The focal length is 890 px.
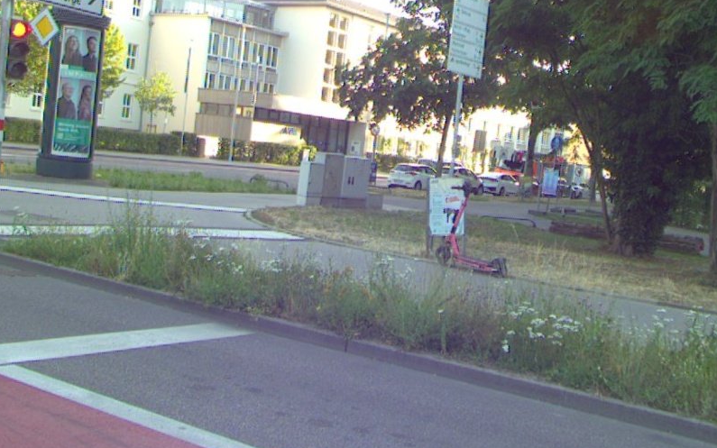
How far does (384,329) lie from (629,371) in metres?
2.19

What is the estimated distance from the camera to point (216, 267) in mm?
9797

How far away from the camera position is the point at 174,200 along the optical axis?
2111 centimetres

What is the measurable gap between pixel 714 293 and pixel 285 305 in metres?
8.16

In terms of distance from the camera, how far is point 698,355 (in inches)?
294

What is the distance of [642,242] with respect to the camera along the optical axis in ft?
68.6

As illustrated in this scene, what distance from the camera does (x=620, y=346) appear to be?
769 cm

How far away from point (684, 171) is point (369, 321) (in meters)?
14.0

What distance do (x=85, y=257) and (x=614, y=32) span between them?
415 inches

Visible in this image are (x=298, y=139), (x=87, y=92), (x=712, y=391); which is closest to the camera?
(x=712, y=391)

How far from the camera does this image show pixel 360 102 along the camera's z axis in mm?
37714

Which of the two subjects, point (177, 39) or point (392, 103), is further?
point (177, 39)

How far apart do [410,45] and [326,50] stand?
143 ft

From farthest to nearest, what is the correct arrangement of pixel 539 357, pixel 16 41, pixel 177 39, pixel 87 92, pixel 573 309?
1. pixel 177 39
2. pixel 16 41
3. pixel 87 92
4. pixel 573 309
5. pixel 539 357

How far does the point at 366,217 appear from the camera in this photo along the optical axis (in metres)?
21.0

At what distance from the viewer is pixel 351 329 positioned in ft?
27.3

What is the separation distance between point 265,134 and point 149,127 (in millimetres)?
8618

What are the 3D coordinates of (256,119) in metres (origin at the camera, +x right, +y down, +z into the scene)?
(-7.48, -7.38, 64.26)

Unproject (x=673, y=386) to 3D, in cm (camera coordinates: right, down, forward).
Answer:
(246, 122, 719)

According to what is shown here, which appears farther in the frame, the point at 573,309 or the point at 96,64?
the point at 96,64

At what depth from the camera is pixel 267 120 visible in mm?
65125

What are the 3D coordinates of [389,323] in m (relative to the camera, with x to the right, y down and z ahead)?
(0.27, 0.85, 8.04)

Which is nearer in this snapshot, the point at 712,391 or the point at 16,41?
the point at 712,391
